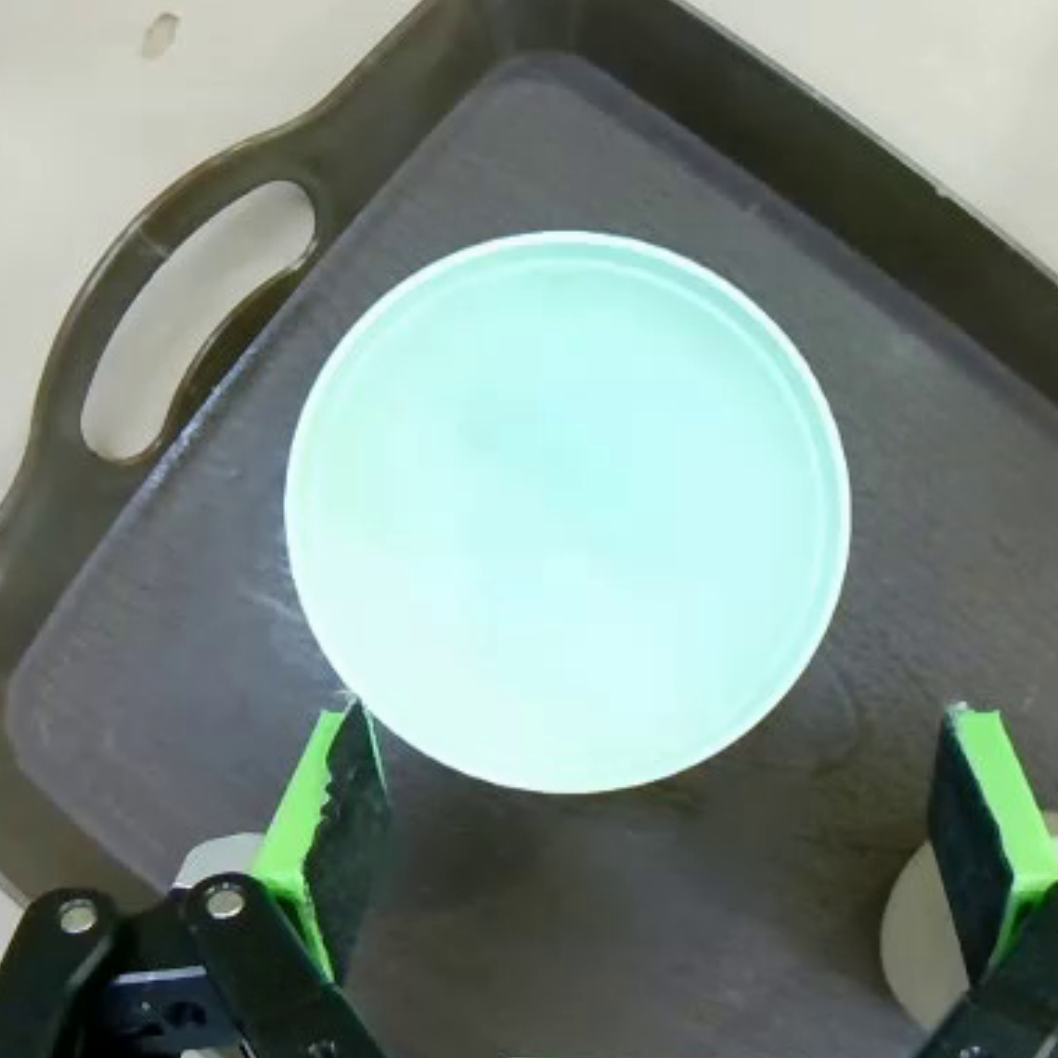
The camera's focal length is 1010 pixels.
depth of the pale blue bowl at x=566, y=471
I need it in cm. About 20.6cm.
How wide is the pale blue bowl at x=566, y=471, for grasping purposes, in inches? It measures about 4.4in.
